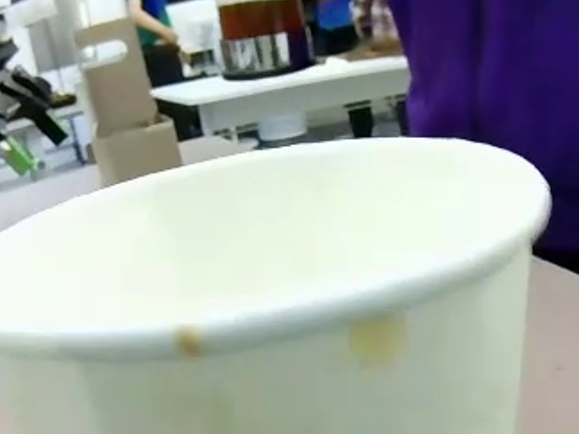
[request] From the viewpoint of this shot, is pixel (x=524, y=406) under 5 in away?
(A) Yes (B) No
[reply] B
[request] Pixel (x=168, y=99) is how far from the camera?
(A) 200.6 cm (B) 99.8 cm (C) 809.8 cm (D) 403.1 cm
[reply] A
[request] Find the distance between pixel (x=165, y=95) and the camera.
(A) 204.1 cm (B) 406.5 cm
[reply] A
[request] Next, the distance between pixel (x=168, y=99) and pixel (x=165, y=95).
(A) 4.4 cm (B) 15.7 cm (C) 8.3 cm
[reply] A
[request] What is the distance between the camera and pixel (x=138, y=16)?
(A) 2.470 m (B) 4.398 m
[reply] B
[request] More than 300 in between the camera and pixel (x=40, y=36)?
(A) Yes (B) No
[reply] B
